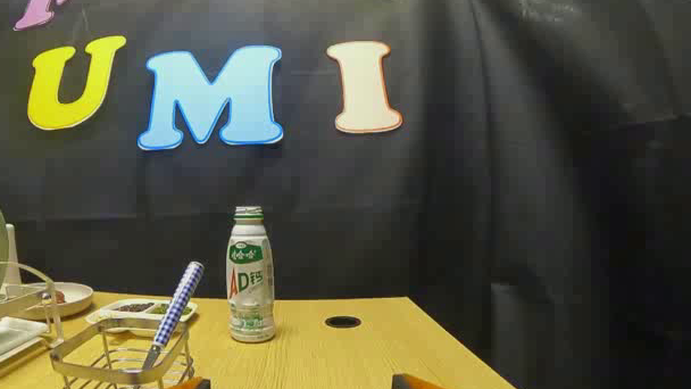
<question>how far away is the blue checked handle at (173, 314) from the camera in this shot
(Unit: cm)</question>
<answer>22.3 cm</answer>
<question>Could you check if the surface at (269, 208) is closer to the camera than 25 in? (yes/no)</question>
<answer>No</answer>
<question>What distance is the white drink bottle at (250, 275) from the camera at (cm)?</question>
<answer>42.9 cm</answer>
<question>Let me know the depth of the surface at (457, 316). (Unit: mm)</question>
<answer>816 mm</answer>
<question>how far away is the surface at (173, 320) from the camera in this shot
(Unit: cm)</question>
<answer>22.0 cm</answer>
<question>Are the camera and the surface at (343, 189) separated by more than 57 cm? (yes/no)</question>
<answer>Yes</answer>
